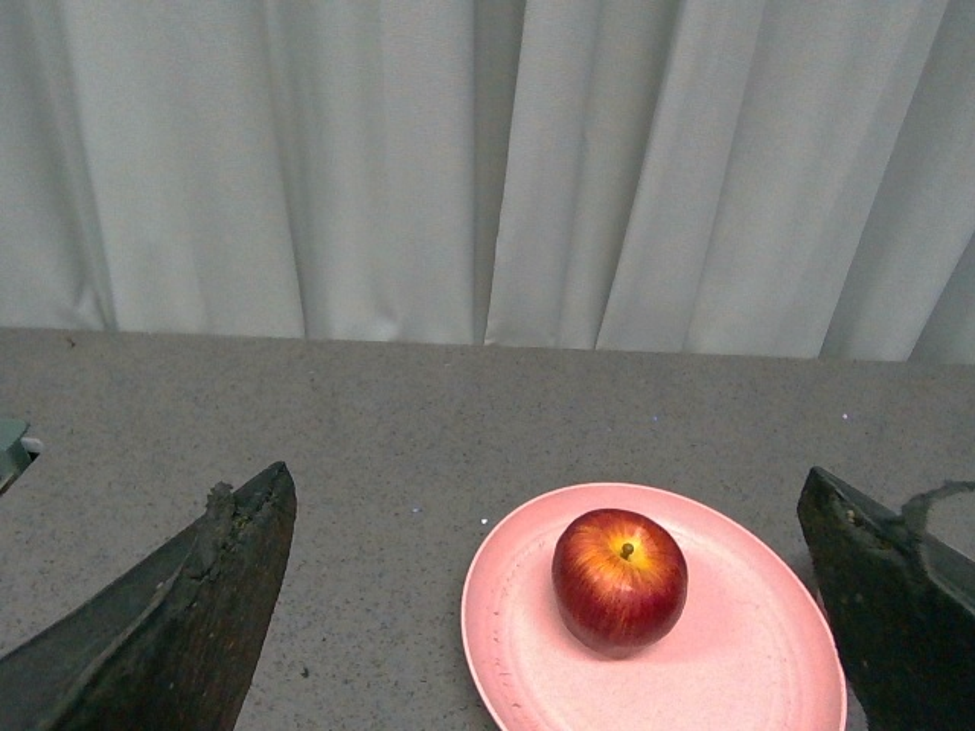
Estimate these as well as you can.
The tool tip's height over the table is 28.0 cm.
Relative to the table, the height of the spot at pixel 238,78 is 26.5 cm.
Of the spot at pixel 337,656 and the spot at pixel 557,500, the spot at pixel 337,656 is lower.
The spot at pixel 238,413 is 0.0 cm above the table.
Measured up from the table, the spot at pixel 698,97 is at 27.4 cm.
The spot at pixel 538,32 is 31.6 cm above the table.
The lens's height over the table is 35.1 cm.
